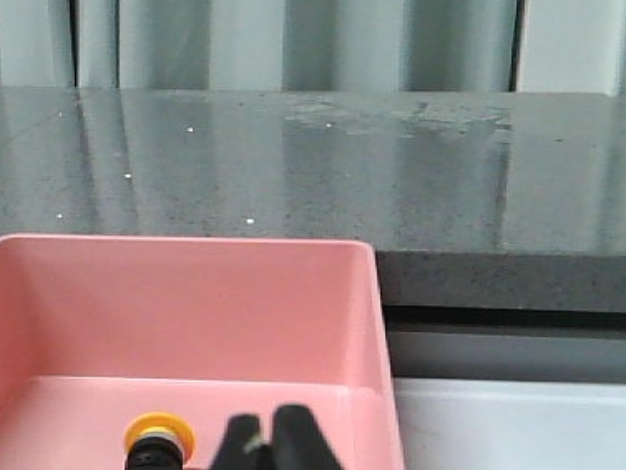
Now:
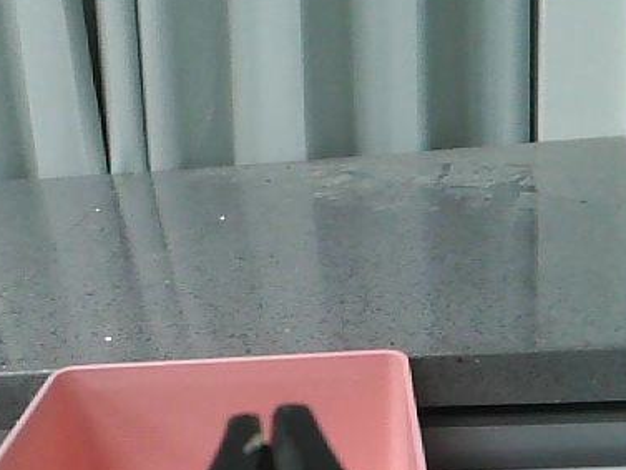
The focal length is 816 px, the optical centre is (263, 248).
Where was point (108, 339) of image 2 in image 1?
[60, 217]
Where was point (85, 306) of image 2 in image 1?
[38, 189]
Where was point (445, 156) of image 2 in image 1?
[423, 97]
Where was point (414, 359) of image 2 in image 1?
[379, 253]
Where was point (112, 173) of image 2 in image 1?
[78, 86]
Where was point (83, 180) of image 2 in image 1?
[49, 89]
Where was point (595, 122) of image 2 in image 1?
[574, 76]
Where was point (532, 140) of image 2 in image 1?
[510, 90]
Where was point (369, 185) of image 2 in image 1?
[343, 114]
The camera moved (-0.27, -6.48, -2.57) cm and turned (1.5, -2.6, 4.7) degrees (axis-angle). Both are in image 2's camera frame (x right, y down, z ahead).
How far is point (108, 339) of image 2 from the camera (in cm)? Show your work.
Match in image 1: (60, 217)
Lens distortion: small
With the camera's turn undone = (60, 217) rotated by (-1.5, 2.6, -4.7) degrees = (98, 254)
Disparity in y = 254 - 339 = -85 px
Pixels from centre = 254 - 248 = 6 px
Depth = (focal length * move down - pixels from centre * move ahead) / disparity = (816 * (-6.48) - 6 * (-2.57)) / (-85) = (-5287.68 - (-15.42)) / (-85) = -5272.26 / (-85) = 62.0 cm
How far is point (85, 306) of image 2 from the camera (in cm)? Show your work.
Match in image 1: (38, 189)
Lens distortion: small
With the camera's turn undone = (38, 189) rotated by (-1.5, 2.6, -4.7) degrees = (74, 228)
Disparity in y = 228 - 306 = -78 px
Pixels from centre = 228 - 248 = -20 px
Depth = (focal length * move down - pixels from centre * move ahead) / disparity = (816 * (-6.48) - (-20) * (-2.57)) / (-78) = (-5287.68 - 51.4) / (-78) = -5339.08 / (-78) = 68.4 cm
